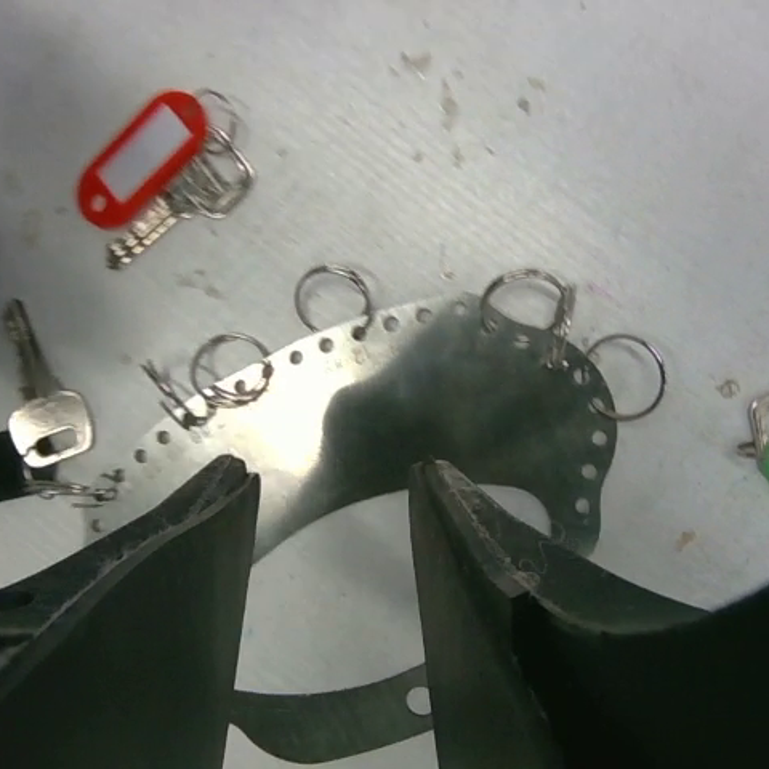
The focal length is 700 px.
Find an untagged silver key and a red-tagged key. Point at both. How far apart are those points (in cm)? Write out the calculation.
Untagged silver key: pixel (50, 423), depth ≈ 22.0 cm
Red-tagged key: pixel (148, 152), depth ≈ 20.8 cm
Offset across the image ≈ 8.9 cm
Depth offset = 22.0 − 20.8 = 1.2 cm
Total distance = √(offset across the image² + depth offset²) = √(8.9² + 1.2²) = 9.0 cm
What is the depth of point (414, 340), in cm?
19.9
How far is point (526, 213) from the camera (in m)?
0.192
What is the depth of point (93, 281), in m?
0.216
